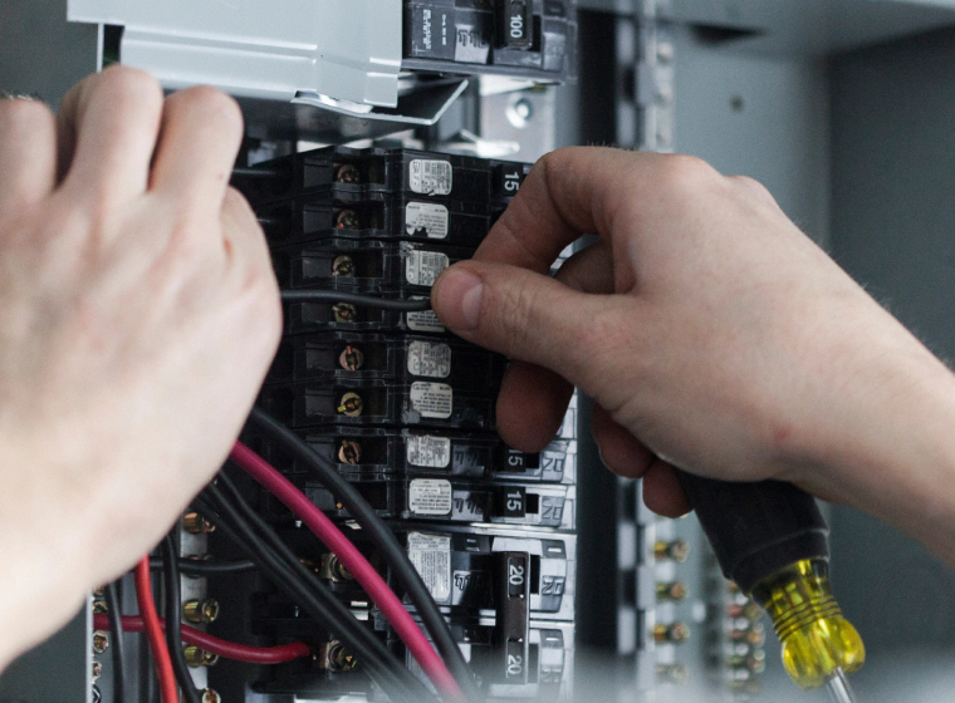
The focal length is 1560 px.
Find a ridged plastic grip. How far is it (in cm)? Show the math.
Location: (757, 526)
Endpoints: (686, 496), (828, 551)
Apparent size = √((828 - 686)² + (551 - 496)²) = 152 px
Physical size ≈ 4.5 cm
Distance = focal length · physical size / apparent size = 1560 · 4.5 / 152 = 46.2 cm
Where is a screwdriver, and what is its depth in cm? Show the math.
Location: (782, 571)
Endpoints: (726, 481), (852, 702)
Apparent size = √((852 - 726)² + (702 - 481)²) = 254 px
Physical size ≈ 7.4 cm
Distance = focal length · physical size / apparent size = 1560 · 7.4 / 254 = 45.4 cm
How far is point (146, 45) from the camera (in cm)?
46.6
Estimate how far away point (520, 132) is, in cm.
59.1
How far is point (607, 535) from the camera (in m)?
0.623
